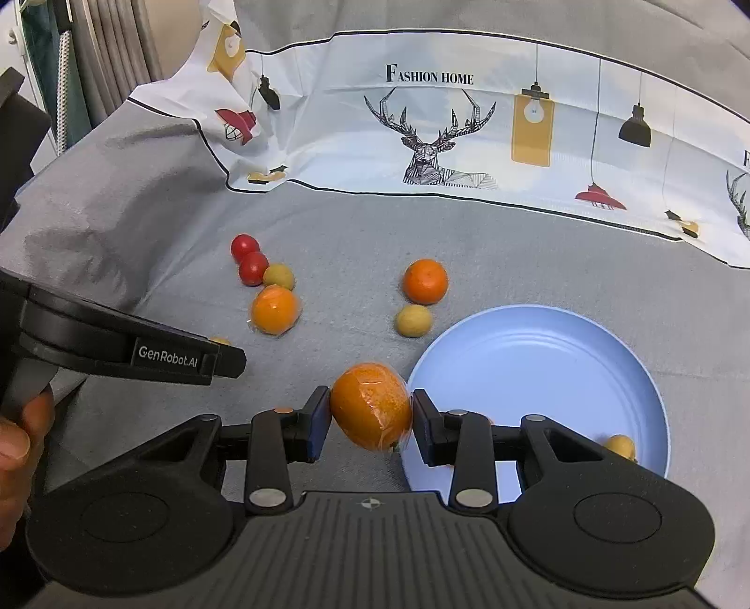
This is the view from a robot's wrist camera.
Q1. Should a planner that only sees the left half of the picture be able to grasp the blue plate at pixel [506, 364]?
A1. no

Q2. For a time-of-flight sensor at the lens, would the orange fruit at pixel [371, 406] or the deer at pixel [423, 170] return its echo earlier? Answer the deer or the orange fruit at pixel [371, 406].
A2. the orange fruit

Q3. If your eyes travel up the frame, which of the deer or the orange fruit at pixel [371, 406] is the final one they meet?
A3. the deer

